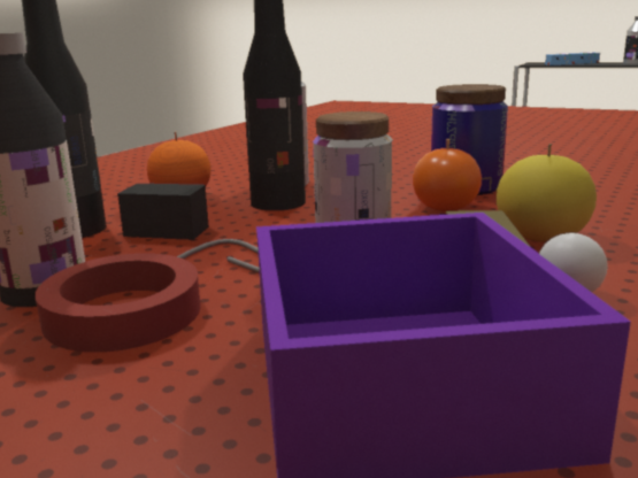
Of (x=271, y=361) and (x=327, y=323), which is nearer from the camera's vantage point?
(x=271, y=361)

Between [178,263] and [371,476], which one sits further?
[178,263]

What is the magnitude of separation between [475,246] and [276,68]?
11.83 inches

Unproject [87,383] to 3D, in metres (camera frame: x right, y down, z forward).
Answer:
(-0.127, 0.079, 0.333)

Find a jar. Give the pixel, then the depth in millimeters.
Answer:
(473, 126), 639 millimeters

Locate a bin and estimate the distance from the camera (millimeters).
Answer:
(431, 375), 243 millimeters

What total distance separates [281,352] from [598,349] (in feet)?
0.413

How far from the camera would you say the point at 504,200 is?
20.28 inches

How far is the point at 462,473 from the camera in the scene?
0.261 meters

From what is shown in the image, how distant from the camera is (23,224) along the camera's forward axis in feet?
1.335

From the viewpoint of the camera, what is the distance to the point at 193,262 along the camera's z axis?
0.502 metres

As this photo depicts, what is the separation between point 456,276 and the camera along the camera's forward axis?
39.2cm

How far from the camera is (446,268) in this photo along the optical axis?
0.389 metres

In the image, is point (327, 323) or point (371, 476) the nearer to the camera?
point (371, 476)

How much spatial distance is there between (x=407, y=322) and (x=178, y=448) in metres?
0.167

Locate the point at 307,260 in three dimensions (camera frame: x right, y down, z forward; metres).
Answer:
(-0.007, 0.013, 0.375)

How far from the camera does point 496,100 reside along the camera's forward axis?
0.639 meters

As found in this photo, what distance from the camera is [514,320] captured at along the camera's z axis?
1.101ft

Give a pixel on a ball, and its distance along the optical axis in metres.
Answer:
(577,259), 0.401 metres

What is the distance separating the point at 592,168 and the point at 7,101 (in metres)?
0.663
